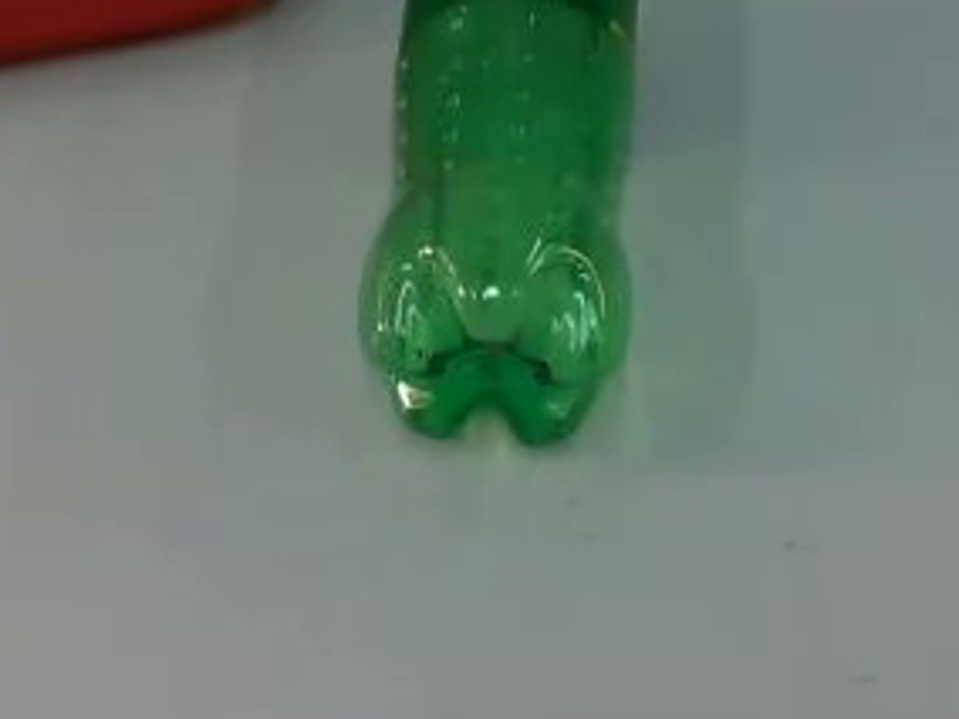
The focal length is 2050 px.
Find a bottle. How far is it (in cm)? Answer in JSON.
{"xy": [498, 275], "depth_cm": 45.4}
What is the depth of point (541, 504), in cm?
47.4
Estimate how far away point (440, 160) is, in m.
0.478
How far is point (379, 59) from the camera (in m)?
0.574
